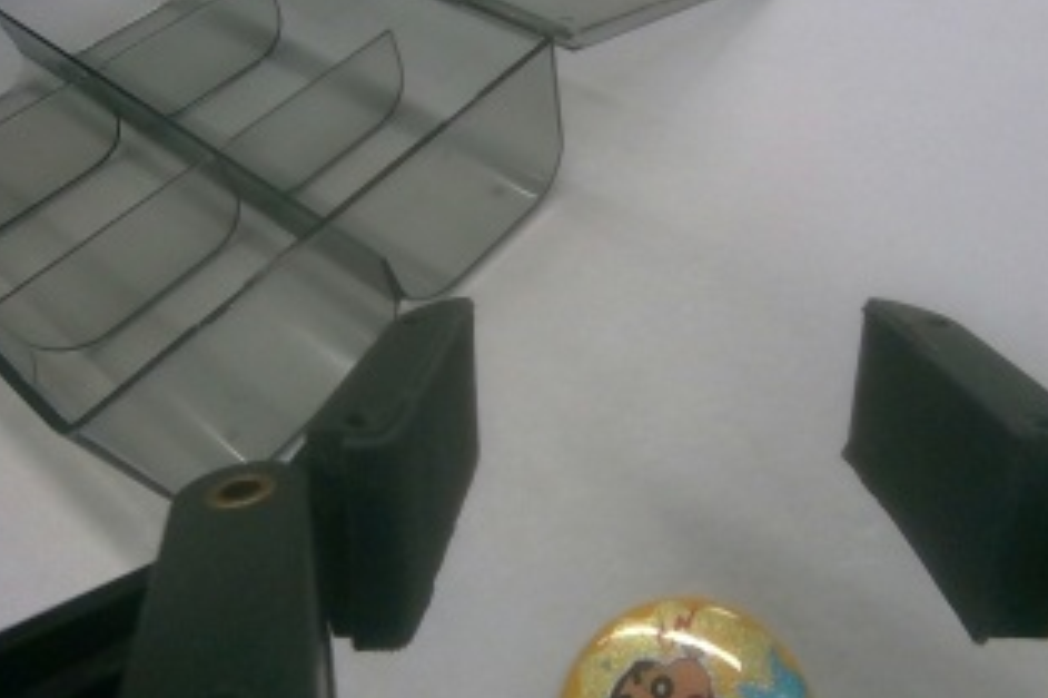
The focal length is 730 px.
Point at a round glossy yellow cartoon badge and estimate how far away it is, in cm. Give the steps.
Position in the image: (679, 649)
Edges: (585, 649), (782, 649)
Apparent size = 782 - 585 = 197 px
Actual size ~ 3.5 cm
Depth = focal length * actual size / apparent size = 730 * 3.5 / 197 = 13.0 cm
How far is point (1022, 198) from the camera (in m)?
0.19
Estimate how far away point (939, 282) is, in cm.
17.8
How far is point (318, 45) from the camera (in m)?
0.24
